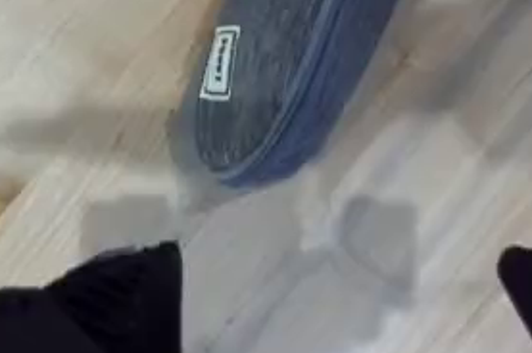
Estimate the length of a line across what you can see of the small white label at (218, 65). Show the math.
Real size ≈ 4.0 cm
Opposite edges: (213, 101), (225, 25)
Size in the image = √((225 - 213)² + (101 - 25)²) = 77 px
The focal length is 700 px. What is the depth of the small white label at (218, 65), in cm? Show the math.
Distance = focal length · real size / size in the image = 700 · 4.0 / 77 = 36.4 cm
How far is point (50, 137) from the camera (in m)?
0.392
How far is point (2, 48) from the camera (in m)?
0.390
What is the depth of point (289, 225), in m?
0.401
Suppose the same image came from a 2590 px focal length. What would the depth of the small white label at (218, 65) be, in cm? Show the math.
Distance = focal length · real size / size in the image = 2590 · 4.0 / 77 = 134.5 cm
